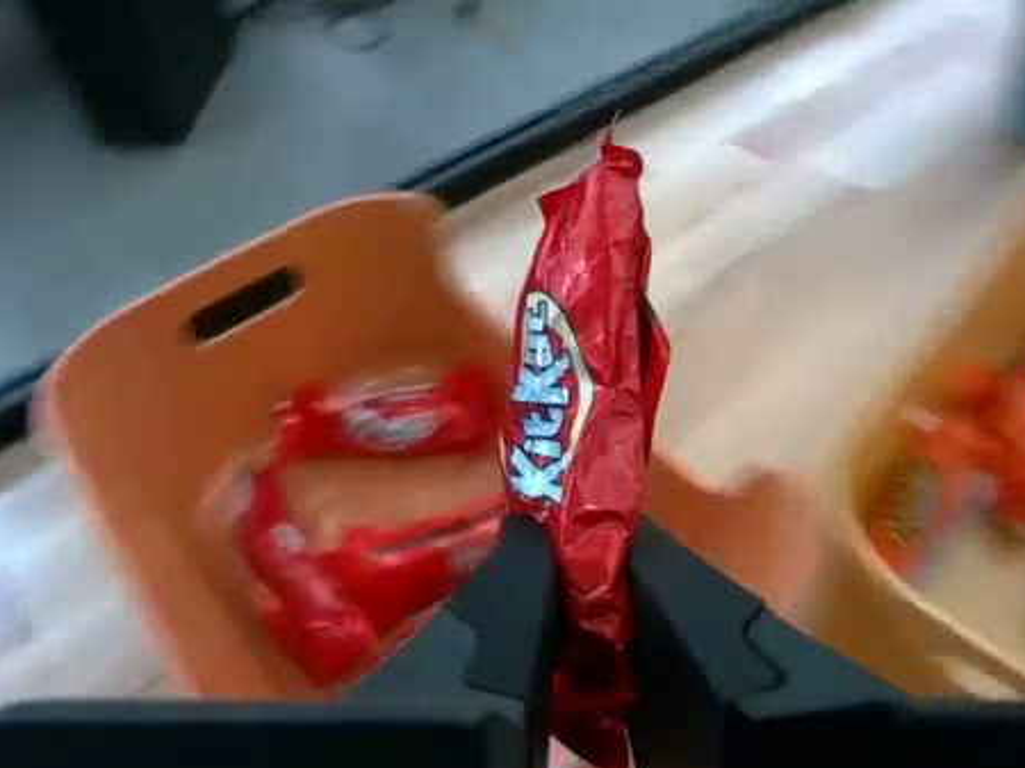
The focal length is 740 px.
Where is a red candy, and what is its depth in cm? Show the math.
Location: (588, 363)
Opposite edges: (503, 446), (646, 460)
Size in pixels = sqrt((646 - 503)^2 + (460 - 446)^2) = 144 px
Actual size ≈ 2.0 cm
Distance = focal length * actual size / size in pixels = 740 * 2.0 / 144 = 10.3 cm
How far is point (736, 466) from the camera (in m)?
0.28
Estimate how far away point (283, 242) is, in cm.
26.3
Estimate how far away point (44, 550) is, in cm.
27.9
